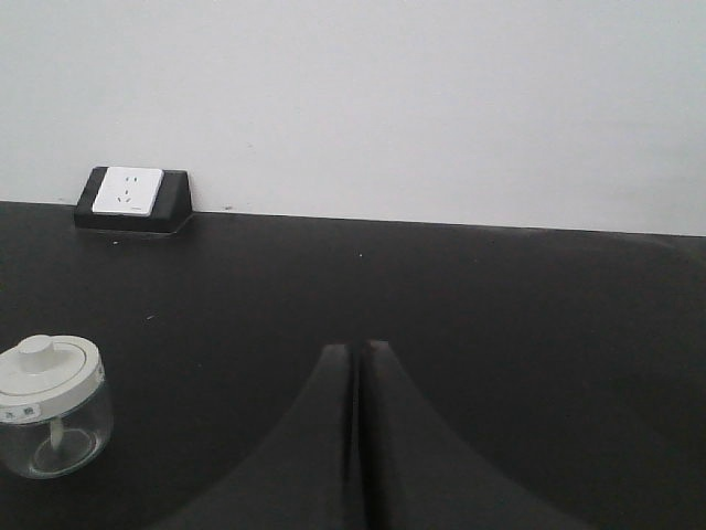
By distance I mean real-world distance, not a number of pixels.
The segment joining the spot at [638, 43] and the spot at [57, 364] has a length of 0.757 m.
The spot at [659, 133] is at a depth of 0.777 m.
The picture puts the spot at [117, 412] at a depth of 0.471 m.
The camera's distance to the spot at [356, 398] comes out to 0.101 m.
In this photo, of the spot at [638, 43] and the spot at [132, 343], the one closer to the camera is the spot at [132, 343].
Comparing how far the spot at [57, 364] and the spot at [139, 406] are from the camera, the farther is the spot at [139, 406].
